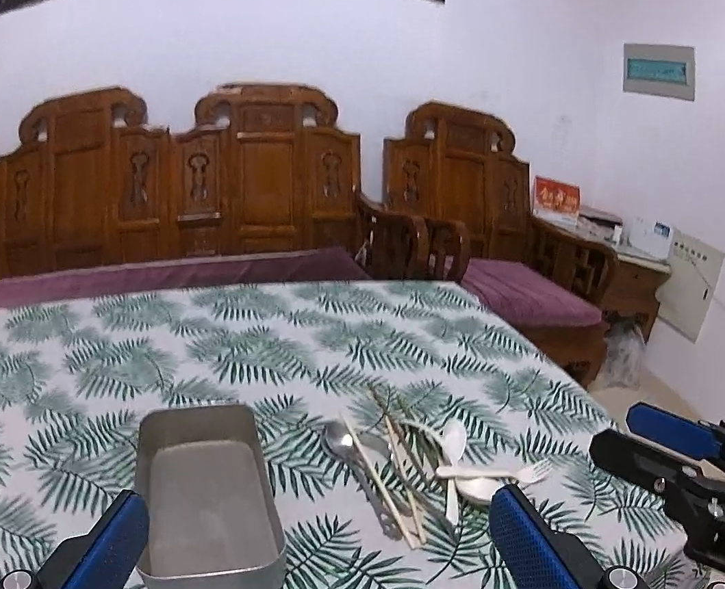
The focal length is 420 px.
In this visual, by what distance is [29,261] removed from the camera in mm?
1214

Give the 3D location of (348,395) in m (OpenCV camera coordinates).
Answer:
(-0.018, 0.137, 0.558)

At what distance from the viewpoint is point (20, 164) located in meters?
1.159

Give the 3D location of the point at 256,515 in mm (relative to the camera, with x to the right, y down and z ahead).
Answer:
(-99, 207, 348)

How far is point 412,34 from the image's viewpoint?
4.987 feet

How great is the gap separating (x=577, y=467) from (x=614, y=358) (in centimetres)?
154.4

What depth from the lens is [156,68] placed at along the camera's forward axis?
4.199ft

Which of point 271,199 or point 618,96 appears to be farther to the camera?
point 618,96

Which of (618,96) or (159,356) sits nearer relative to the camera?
(159,356)

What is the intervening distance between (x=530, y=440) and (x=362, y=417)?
0.229 meters

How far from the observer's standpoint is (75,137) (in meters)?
1.222

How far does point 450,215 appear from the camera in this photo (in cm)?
172.5

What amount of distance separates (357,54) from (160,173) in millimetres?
880

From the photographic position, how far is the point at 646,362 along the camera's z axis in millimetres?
1729

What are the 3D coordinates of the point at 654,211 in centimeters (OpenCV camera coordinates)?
(143.1, -47.6, 168.5)

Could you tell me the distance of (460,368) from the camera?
66.2 cm

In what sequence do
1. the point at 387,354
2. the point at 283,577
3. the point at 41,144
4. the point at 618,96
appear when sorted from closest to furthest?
the point at 283,577 < the point at 387,354 < the point at 41,144 < the point at 618,96

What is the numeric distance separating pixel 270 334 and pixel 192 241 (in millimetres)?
890

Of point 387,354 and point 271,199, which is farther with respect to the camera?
point 271,199

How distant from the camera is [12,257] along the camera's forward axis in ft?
3.897

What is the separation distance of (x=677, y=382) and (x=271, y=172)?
197.8 centimetres

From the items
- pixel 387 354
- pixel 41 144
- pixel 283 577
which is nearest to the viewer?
pixel 283 577

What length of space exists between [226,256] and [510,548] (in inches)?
58.40
